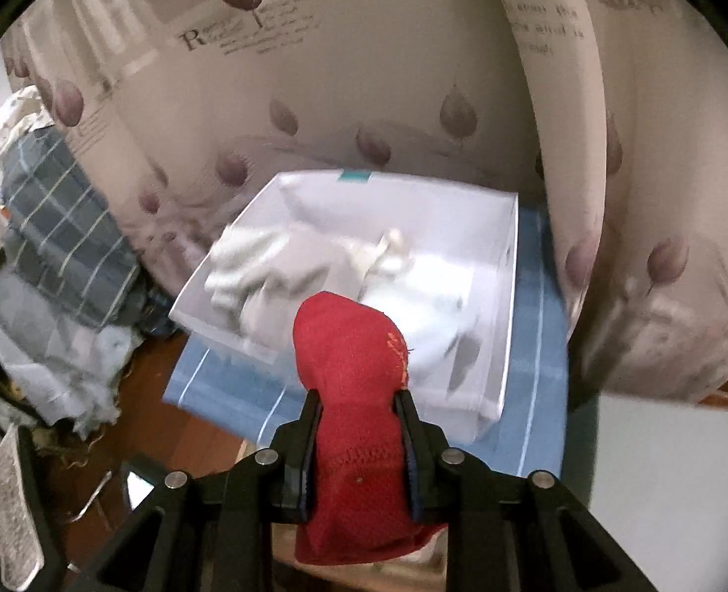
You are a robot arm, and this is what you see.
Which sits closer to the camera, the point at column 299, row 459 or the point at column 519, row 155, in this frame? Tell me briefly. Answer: It's the point at column 299, row 459.
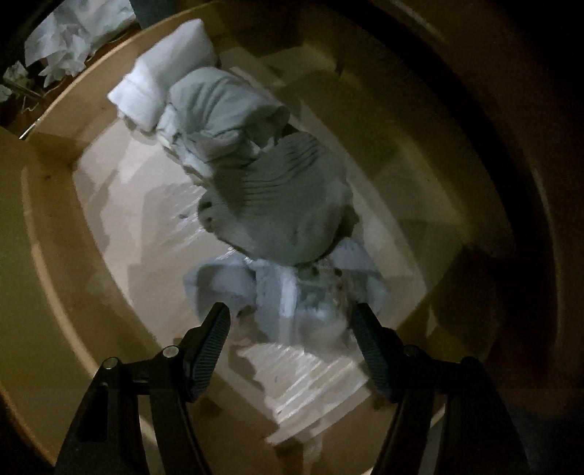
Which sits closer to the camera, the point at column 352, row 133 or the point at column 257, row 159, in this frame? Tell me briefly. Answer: It's the point at column 257, row 159.
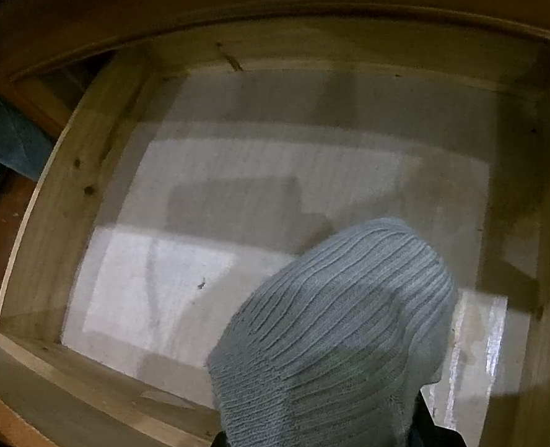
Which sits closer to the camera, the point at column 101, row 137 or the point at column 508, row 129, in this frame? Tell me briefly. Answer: It's the point at column 508, row 129.
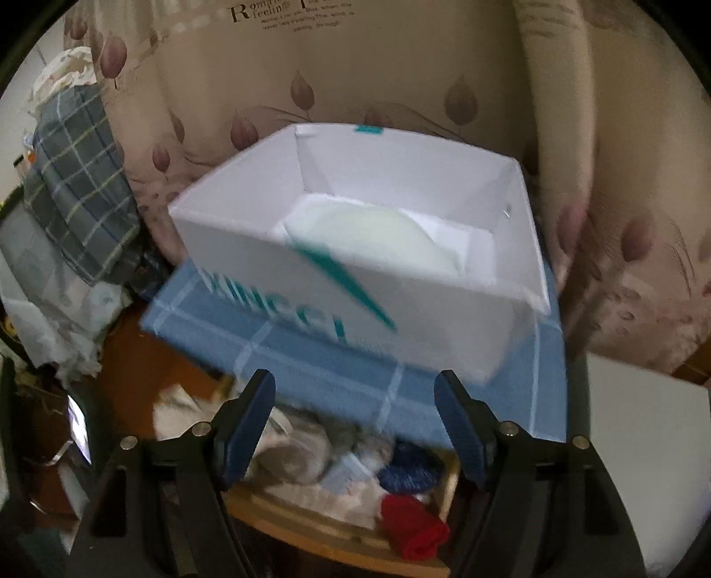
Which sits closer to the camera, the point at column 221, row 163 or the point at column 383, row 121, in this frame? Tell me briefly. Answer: It's the point at column 383, row 121.
